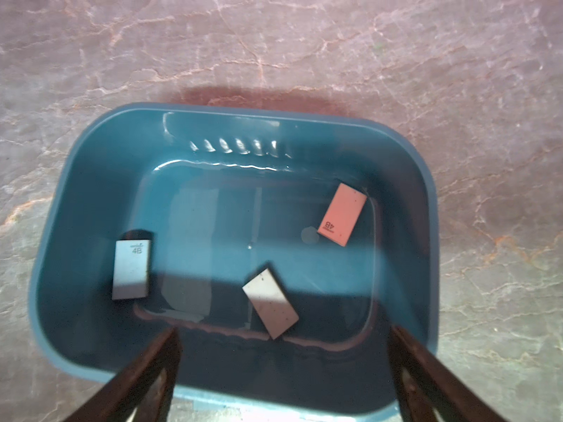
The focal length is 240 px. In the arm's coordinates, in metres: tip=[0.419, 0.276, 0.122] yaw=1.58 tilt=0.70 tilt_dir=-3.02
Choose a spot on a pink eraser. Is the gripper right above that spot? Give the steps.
Pink eraser: pixel (347, 203)
Going straight down, the gripper lands at: (295, 307)
Offset right in the picture ≈ 0.045 m
Offset up in the picture ≈ 0.077 m
Picture right, in the arm's axes = (cos(yaw), sin(yaw)) = (cos(1.58), sin(1.58)) = (-0.009, 1.000)
Picture up, in the arm's axes = (-sin(yaw), cos(yaw)) = (-1.000, -0.009)
Move = offset right × picture right + offset up × picture up = 0.045 × (-0.009, 1.000) + 0.077 × (-1.000, -0.009) = (-0.077, 0.044) m
Goal = tip + move = (0.419, 0.276) + (-0.077, 0.044) = (0.342, 0.320) m
Length of the move = √((-0.077)² + 0.044²) = 0.089 m
Lined up (within 0.02 m)? 0.089 ≥ 0.02, so no
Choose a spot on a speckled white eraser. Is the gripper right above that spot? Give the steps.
Speckled white eraser: pixel (274, 309)
Going straight down, the gripper lands at: (295, 307)
Offset right in the picture ≈ -0.016 m
Offset up in the picture ≈ -0.002 m
Picture right, in the arm's axes = (cos(yaw), sin(yaw)) = (cos(1.58), sin(1.58)) = (-0.009, 1.000)
Picture up, in the arm's axes = (-sin(yaw), cos(yaw)) = (-1.000, -0.009)
Move = offset right × picture right + offset up × picture up = -0.016 × (-0.009, 1.000) + (-0.002) × (-1.000, -0.009) = (0.002, -0.016) m
Goal = tip + move = (0.419, 0.276) + (0.002, -0.016) = (0.421, 0.260) m
Length of the move = √(0.002² + (-0.016)²) = 0.016 m
Lined up (within 0.02 m)? 0.016 < 0.02, so yes
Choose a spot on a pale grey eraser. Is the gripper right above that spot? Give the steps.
Pale grey eraser: pixel (130, 268)
Going straight down, the gripper lands at: (295, 307)
Offset right in the picture ≈ -0.136 m
Offset up in the picture ≈ 0.027 m
Picture right, in the arm's axes = (cos(yaw), sin(yaw)) = (cos(1.58), sin(1.58)) = (-0.009, 1.000)
Picture up, in the arm's axes = (-sin(yaw), cos(yaw)) = (-1.000, -0.009)
Move = offset right × picture right + offset up × picture up = -0.136 × (-0.009, 1.000) + 0.027 × (-1.000, -0.009) = (-0.026, -0.136) m
Goal = tip + move = (0.419, 0.276) + (-0.026, -0.136) = (0.393, 0.140) m
Length of the move = √((-0.026)² + (-0.136)²) = 0.138 m
Lined up (within 0.02 m)? 0.138 ≥ 0.02, so no
